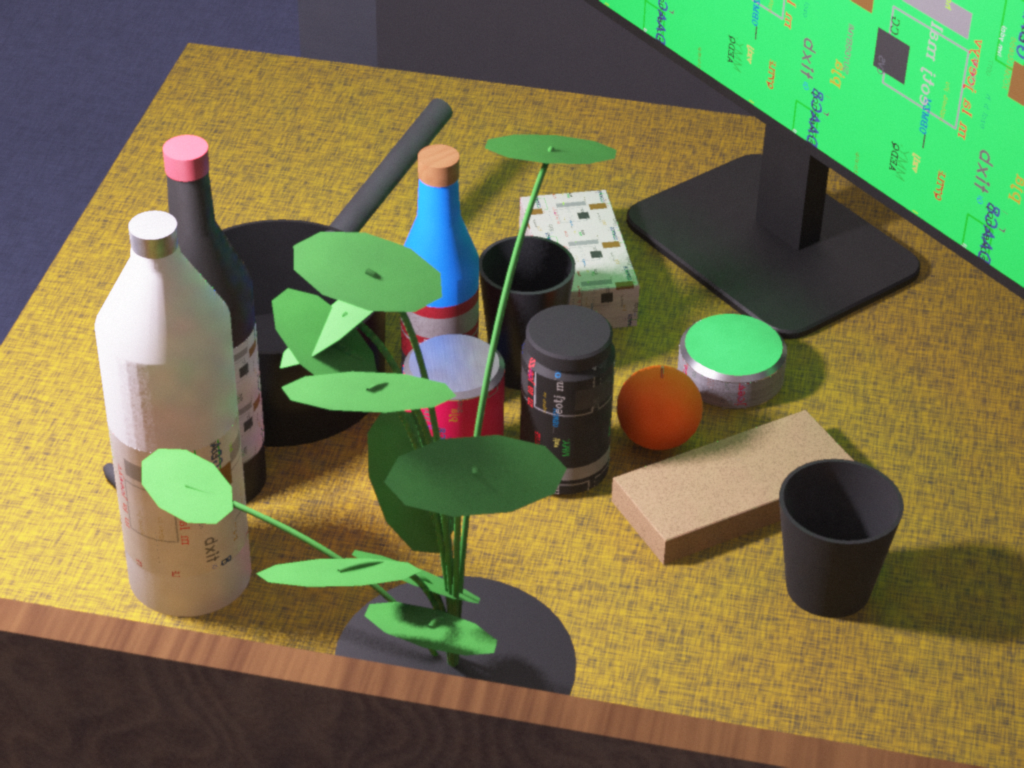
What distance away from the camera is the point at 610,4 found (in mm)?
1990

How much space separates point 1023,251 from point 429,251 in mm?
442

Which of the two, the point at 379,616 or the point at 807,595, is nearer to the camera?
the point at 379,616

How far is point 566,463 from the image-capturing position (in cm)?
167.0

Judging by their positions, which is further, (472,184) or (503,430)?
(472,184)

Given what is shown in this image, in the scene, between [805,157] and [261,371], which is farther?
[805,157]

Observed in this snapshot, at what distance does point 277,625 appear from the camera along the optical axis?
1.591m

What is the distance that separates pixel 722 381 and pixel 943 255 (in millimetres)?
295

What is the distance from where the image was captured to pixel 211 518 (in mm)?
1375

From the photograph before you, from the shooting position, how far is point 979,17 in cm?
162.0

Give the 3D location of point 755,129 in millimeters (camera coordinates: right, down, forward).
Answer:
(225, -235, 2080)

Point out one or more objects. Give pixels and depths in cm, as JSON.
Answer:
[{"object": "can", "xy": [733, 360], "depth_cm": 176.9}, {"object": "bottle", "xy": [174, 409], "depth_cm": 147.2}]

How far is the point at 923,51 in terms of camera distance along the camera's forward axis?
168.2 cm

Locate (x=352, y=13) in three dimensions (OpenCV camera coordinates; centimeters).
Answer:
(-23.6, -54.9, 333.4)

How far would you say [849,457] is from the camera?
1.699 m

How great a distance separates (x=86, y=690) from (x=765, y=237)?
0.997 metres

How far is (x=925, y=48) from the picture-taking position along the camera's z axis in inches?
66.11

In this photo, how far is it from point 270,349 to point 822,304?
17.96 inches
